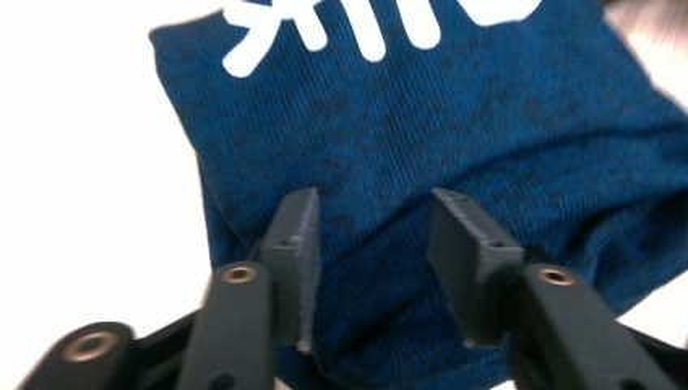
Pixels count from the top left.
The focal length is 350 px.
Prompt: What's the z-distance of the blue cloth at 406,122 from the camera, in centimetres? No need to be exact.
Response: 12 centimetres or so.

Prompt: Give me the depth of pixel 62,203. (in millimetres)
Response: The camera is 145 millimetres from pixel 62,203.

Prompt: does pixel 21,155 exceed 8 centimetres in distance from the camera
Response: yep

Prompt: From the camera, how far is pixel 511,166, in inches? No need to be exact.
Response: Close to 5 inches.

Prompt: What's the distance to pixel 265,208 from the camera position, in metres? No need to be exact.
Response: Looks like 0.12 metres.

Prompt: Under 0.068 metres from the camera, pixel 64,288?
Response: nope

